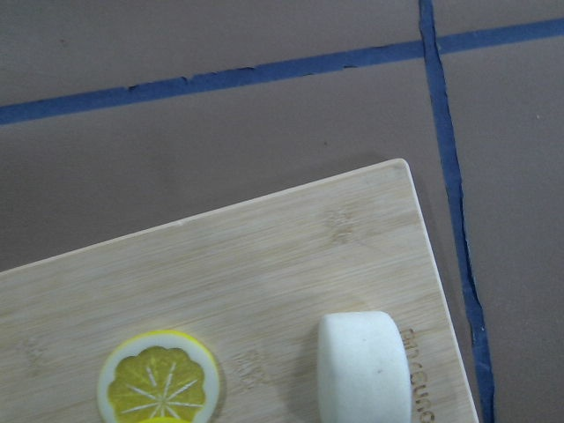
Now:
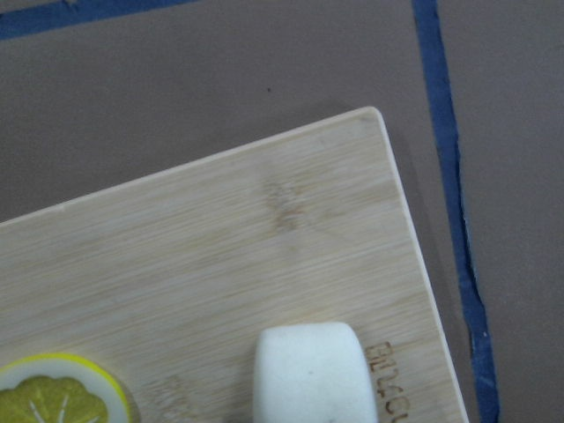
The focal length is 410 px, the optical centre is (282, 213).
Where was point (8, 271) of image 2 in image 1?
[137, 268]
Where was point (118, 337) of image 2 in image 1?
[214, 320]
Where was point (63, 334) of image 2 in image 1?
[174, 316]
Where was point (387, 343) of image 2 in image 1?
[410, 329]
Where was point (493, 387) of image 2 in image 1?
[489, 370]
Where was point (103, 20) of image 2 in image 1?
[210, 91]
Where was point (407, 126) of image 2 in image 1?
[424, 172]
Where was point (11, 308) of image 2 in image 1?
[137, 296]
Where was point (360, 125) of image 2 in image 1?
[393, 171]
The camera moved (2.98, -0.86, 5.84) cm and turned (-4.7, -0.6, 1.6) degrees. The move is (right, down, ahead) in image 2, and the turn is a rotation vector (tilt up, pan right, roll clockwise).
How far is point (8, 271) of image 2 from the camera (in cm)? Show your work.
Match in image 1: (137, 268)
Lens distortion: small
Without the rotation = (137, 268) rotated by (4.7, 0.6, -1.6) degrees = (144, 238)
Shift in x = 144 - 8 = 136 px
Pixels from centre = 144 - 282 = -138 px
Depth = (focal length * move right - pixels from centre * move ahead) / shift = (410 * 2.98 - (-138) * 5.84) / 136 = (1221.8 - (-805.92)) / 136 = 2027.72 / 136 = 14.9 cm
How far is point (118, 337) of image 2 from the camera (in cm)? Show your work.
Match in image 1: (214, 320)
Lens distortion: small
Without the rotation = (214, 320) rotated by (4.7, 0.6, -1.6) degrees = (222, 286)
Shift in x = 222 - 118 = 104 px
Pixels from centre = 222 - 282 = -60 px
Depth = (focal length * move right - pixels from centre * move ahead) / shift = (410 * 2.98 - (-60) * 5.84) / 104 = (1221.8 - (-350.4)) / 104 = 1572.2 / 104 = 15.1 cm
